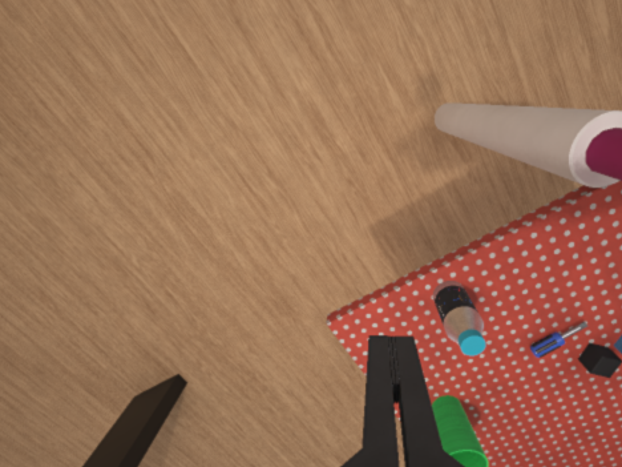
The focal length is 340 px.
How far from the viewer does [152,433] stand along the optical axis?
4.601 ft

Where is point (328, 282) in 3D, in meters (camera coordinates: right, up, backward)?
(0.085, -0.205, -1.390)

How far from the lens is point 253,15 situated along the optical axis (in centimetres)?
109.9

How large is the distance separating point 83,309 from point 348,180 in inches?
49.51

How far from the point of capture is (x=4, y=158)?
1.37 meters

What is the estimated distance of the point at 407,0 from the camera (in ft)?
3.36

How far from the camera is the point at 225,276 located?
1.44 metres

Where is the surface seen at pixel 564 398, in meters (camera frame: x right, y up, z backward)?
(0.449, -0.292, -0.534)

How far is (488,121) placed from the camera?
2.148ft

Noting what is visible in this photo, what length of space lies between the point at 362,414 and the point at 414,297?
1392mm

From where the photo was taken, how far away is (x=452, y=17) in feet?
3.34

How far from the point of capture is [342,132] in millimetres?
1178

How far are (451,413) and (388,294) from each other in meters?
0.23
